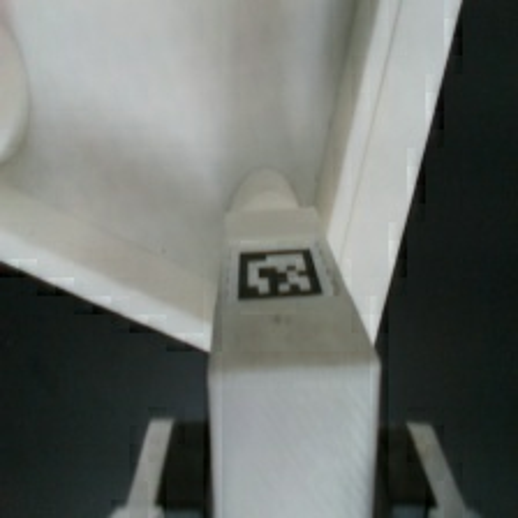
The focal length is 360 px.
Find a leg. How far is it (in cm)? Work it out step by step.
Location: (283, 348)
Opposite edges: (213, 345), (373, 345)
Size in the image = 373 - 213 = 160 px
True size: about 3.2 cm
Distance = focal length * true size / size in the image = 360 * 3.2 / 160 = 7.2 cm
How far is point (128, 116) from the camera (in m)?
0.150
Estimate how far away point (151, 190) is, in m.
0.156
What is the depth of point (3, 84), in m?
0.139
